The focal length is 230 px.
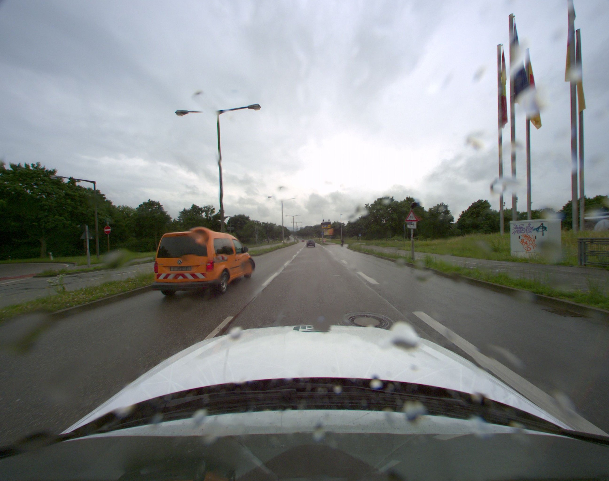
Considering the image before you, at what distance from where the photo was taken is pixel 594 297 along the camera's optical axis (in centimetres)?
464

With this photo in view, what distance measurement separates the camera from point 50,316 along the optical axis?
436cm

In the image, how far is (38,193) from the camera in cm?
3152

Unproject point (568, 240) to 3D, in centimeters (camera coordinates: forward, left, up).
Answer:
(1481, -1692, -7)

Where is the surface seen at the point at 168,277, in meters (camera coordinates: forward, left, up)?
(4.45, 2.73, -0.74)

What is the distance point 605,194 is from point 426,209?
37.7 metres

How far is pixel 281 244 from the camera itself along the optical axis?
42.5 meters

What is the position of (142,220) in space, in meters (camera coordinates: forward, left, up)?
(52.99, 38.67, 4.20)

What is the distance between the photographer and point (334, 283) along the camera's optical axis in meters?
7.51

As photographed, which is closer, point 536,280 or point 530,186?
point 536,280

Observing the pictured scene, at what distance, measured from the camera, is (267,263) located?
13800 mm

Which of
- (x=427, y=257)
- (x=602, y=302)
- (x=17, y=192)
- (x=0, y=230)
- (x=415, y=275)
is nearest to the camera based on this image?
(x=602, y=302)

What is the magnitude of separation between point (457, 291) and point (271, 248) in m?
25.7

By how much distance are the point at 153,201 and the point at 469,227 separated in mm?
84785

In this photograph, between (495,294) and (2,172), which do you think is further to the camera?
(2,172)

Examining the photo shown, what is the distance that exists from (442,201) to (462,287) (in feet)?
238

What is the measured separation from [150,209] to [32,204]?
19.2 m

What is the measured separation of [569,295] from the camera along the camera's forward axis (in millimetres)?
4998

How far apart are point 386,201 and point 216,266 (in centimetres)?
6062

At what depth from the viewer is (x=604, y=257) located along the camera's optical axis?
808 cm

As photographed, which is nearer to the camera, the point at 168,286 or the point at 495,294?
the point at 168,286

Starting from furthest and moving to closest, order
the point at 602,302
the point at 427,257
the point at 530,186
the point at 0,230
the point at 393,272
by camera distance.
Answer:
the point at 0,230 → the point at 530,186 → the point at 427,257 → the point at 393,272 → the point at 602,302

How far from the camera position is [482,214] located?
64.8 m
